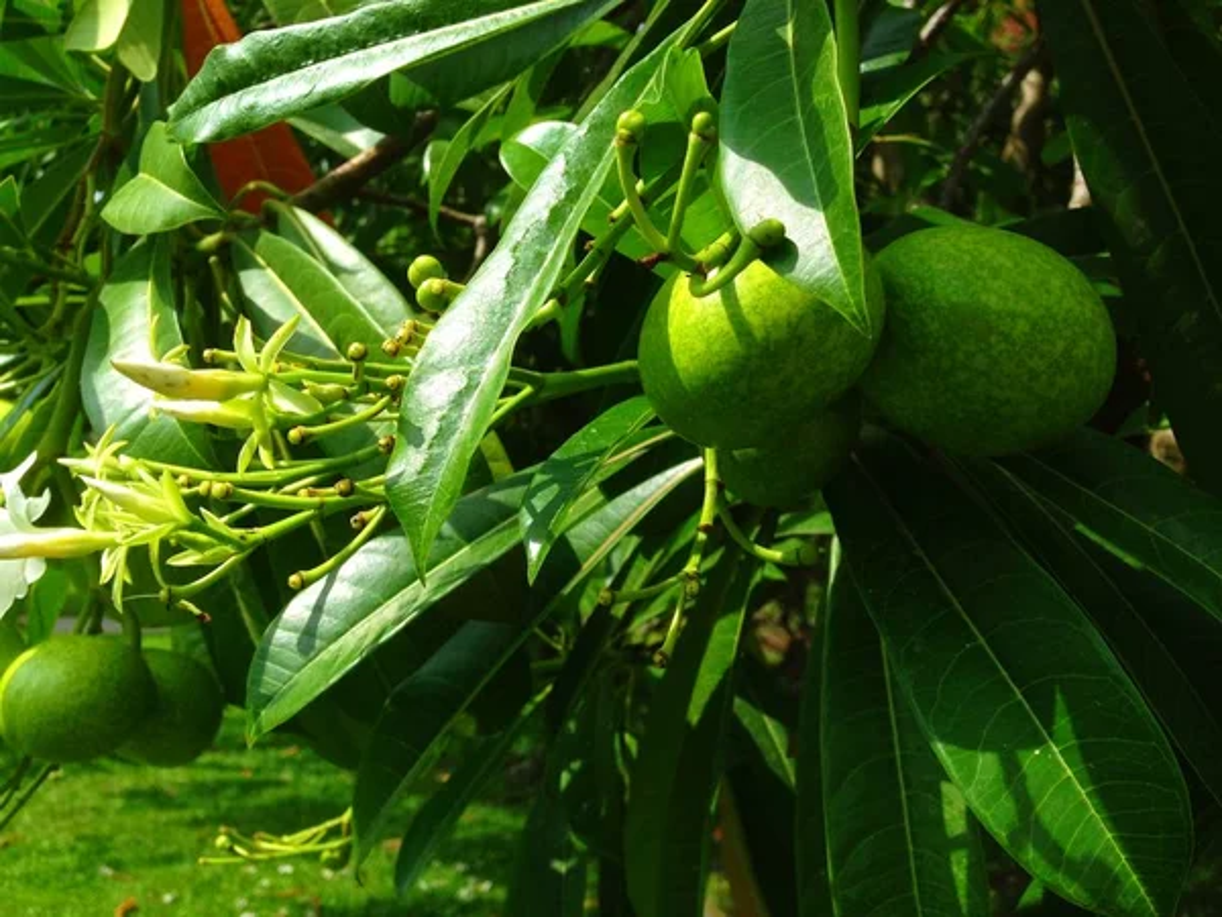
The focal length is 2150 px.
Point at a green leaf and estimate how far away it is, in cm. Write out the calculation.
Position in the image: (493, 327)
Edges: (396, 514), (664, 45)
Apparent size = sqrt((664 - 396)**2 + (514 - 45)**2) = 540 px
Actual size ~ 14.2 cm
Distance = focal length * actual size / apparent size = 2150 * 14.2 / 540 = 56.5 cm
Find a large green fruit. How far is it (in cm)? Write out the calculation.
Position in the image: (988, 341)
Edges: (886, 304), (1108, 388)
Apparent size = sqrt((1108 - 886)**2 + (388 - 304)**2) = 237 px
Actual size ~ 6.8 cm
Distance = focal length * actual size / apparent size = 2150 * 6.8 / 237 = 61.7 cm
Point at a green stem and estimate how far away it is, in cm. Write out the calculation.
Position in the image: (68, 392)
Edges: (47, 467), (92, 296)
Apparent size = sqrt((92 - 47)**2 + (467 - 296)**2) = 177 px
Actual size ~ 6.9 cm
Distance = focal length * actual size / apparent size = 2150 * 6.9 / 177 = 83.8 cm
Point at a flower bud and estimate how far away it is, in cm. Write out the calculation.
Position in the image: (190, 380)
Edges: (110, 363), (261, 388)
Apparent size = sqrt((261 - 110)**2 + (388 - 363)**2) = 153 px
Actual size ~ 4.5 cm
Distance = focal length * actual size / apparent size = 2150 * 4.5 / 153 = 63.2 cm
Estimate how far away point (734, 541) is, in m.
0.821
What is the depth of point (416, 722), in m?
0.781
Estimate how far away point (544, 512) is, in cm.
65.3
